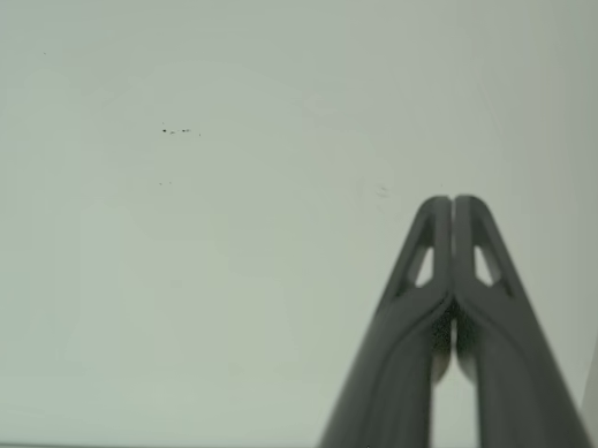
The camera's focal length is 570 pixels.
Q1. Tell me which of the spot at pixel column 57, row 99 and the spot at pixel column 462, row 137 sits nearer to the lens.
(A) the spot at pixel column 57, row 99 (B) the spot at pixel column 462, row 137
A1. (B)

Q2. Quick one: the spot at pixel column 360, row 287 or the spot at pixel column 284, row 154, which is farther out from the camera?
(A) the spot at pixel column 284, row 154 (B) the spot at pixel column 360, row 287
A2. (B)

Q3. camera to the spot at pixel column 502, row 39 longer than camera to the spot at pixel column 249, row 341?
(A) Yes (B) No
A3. (B)

